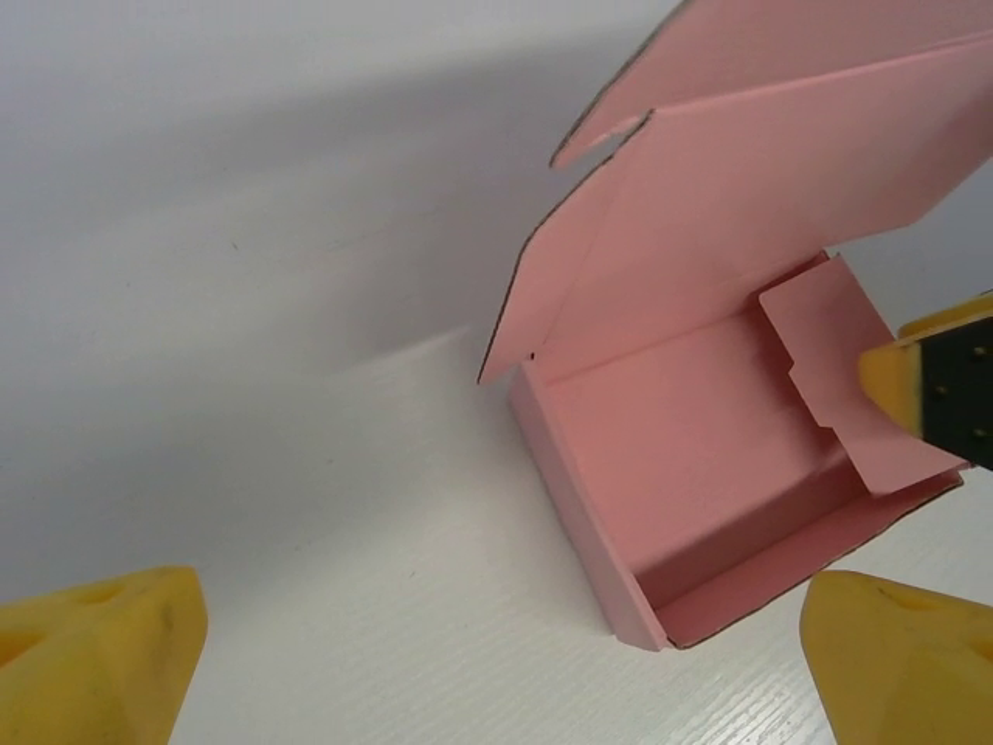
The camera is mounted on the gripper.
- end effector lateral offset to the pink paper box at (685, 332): Right: 3.2in
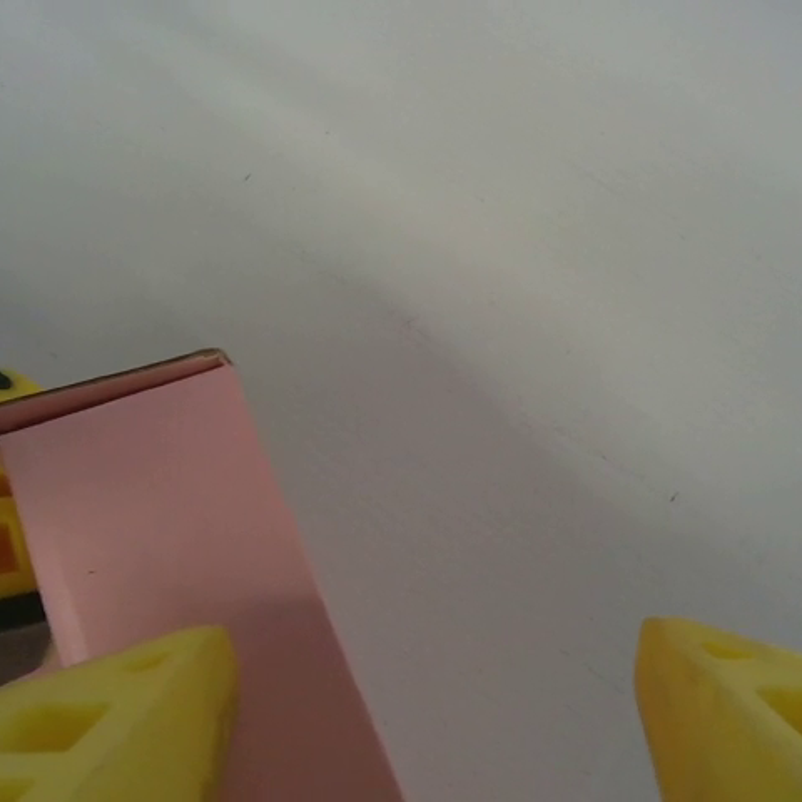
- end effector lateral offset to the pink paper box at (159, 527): Left: 1.6in
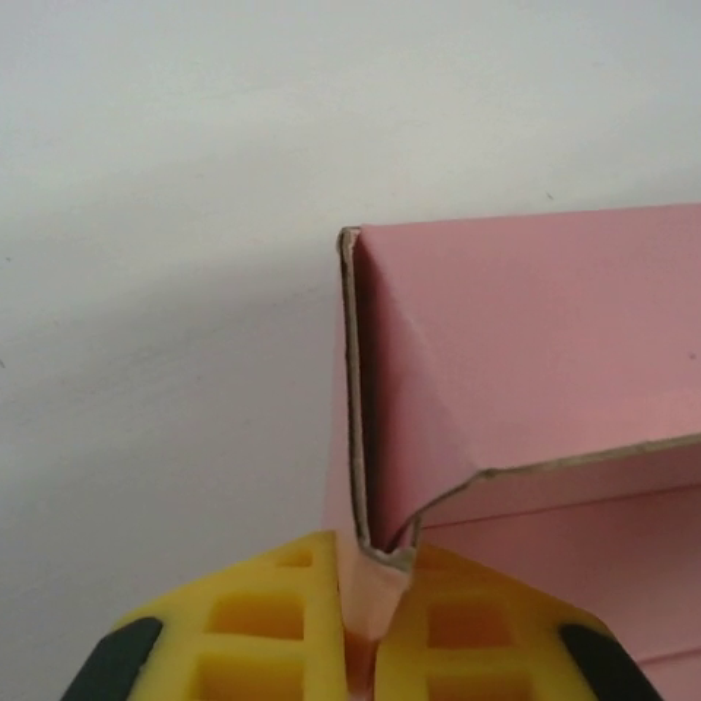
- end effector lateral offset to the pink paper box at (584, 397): Right: 0.9in
